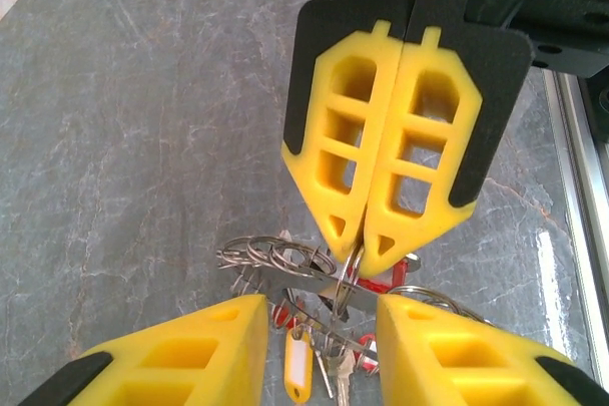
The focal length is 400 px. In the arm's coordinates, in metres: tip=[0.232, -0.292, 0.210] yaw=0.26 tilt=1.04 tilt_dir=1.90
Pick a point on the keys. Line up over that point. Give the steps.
Keys: pixel (341, 381)
Spot straight below the gripper: (361, 383)
Error right in the picture ≈ -0.013 m
Error up in the picture ≈ 0.001 m
Picture right, in the arm's axes = (cos(yaw), sin(yaw)) = (cos(0.26), sin(0.26)) = (0.966, 0.257)
Picture up, in the arm's axes = (-sin(yaw), cos(yaw)) = (-0.257, 0.966)
Move = error right × picture right + error up × picture up = -0.013 × (0.966, 0.257) + 0.001 × (-0.257, 0.966) = (-0.013, -0.002) m
New position = tip + move = (0.232, -0.292) + (-0.013, -0.002) = (0.219, -0.294) m
Distance to move = √((-0.013)² + (-0.002)²) = 0.013 m
Lined up to begin with (within 0.02 m)? 0.013 < 0.02, so yes
